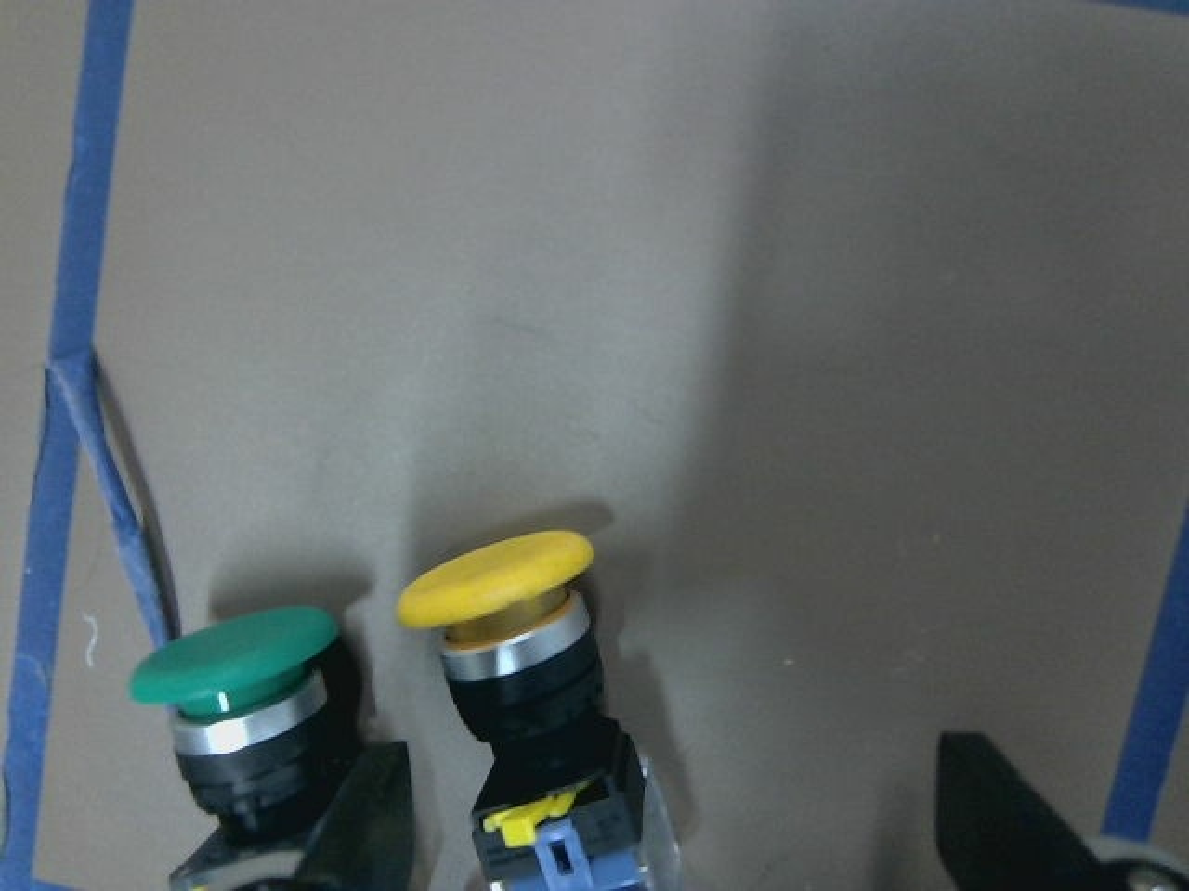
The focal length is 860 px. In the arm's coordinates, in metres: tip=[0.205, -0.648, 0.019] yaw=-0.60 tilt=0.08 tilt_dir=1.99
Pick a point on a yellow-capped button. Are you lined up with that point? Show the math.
Yellow-capped button: pixel (480, 583)
Going straight down, the gripper lands at: (666, 706)
Offset right in the picture: about -0.033 m
Offset up in the picture: about 0.034 m
Picture right, in the arm's axes = (cos(yaw), sin(yaw)) = (cos(-0.60), sin(-0.60)) = (0.825, -0.565)
Picture up, in the arm's axes = (-sin(yaw), cos(yaw)) = (0.565, 0.825)
Move = offset right * picture right + offset up * picture up = -0.033 * (0.825, -0.565) + 0.034 * (0.565, 0.825) = (-0.008, 0.047) m
New position = tip + move = (0.205, -0.648) + (-0.008, 0.047) = (0.197, -0.601) m
Distance to move = sqrt((-0.008)^2 + 0.047^2) = 0.048 m
Lined up (within 0.02 m)? 0.048 >= 0.02, so no
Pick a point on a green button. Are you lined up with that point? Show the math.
Green button: pixel (233, 667)
Going straight down, the gripper lands at: (666, 706)
Offset right in the picture: about -0.078 m
Offset up in the picture: about 0.019 m
Picture right, in the arm's axes = (cos(yaw), sin(yaw)) = (cos(-0.60), sin(-0.60)) = (0.825, -0.565)
Picture up, in the arm's axes = (-sin(yaw), cos(yaw)) = (0.565, 0.825)
Move = offset right * picture right + offset up * picture up = -0.078 * (0.825, -0.565) + 0.019 * (0.565, 0.825) = (-0.054, 0.060) m
New position = tip + move = (0.205, -0.648) + (-0.054, 0.060) = (0.151, -0.588) m
Distance to move = sqrt((-0.054)^2 + 0.060^2) = 0.081 m
Lined up (within 0.02 m)? 0.081 >= 0.02, so no
